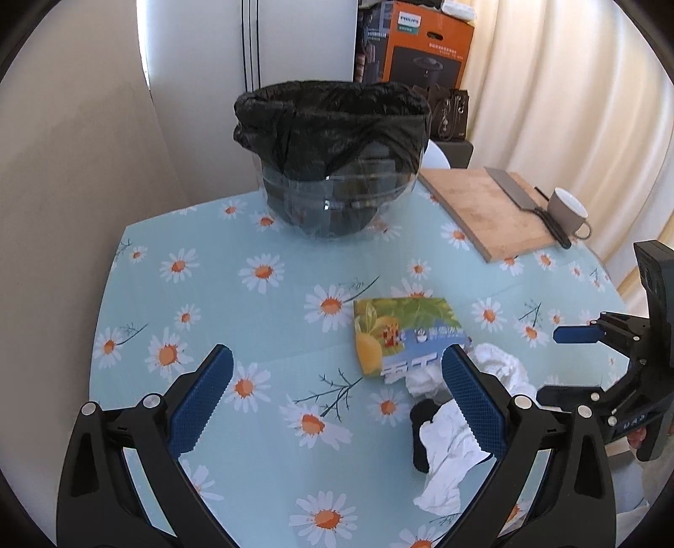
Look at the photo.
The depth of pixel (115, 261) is 31.9 centimetres.
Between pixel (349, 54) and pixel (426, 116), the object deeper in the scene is pixel (349, 54).
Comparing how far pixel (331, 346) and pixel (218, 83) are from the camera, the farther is pixel (218, 83).
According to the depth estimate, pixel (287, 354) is 25.5 centimetres from the camera.
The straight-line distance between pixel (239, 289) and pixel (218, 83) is 112.3 centimetres.
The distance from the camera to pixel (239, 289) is 30.2 centimetres.
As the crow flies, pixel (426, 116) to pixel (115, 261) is 50.3 centimetres.
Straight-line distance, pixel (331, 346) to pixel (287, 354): 4.7 centimetres.
